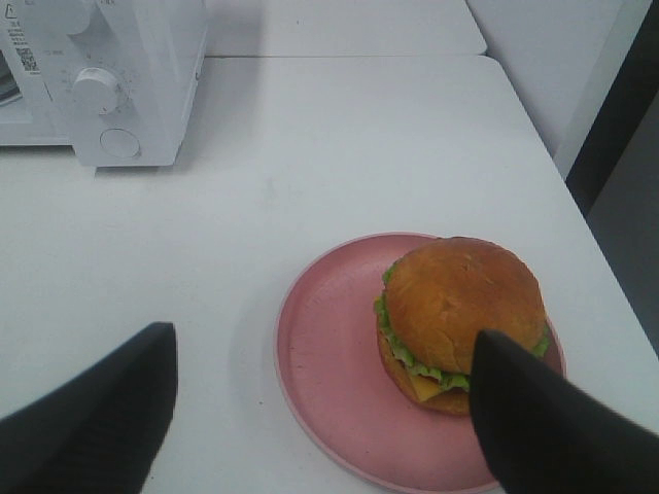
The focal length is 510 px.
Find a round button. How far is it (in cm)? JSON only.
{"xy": [119, 143], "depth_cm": 49.7}
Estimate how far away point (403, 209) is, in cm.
50.4
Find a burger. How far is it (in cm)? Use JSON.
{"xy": [456, 287], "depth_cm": 31.8}
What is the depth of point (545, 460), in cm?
8.7
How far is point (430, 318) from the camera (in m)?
0.32
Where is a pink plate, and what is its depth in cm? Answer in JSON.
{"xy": [408, 448], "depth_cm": 34.3}
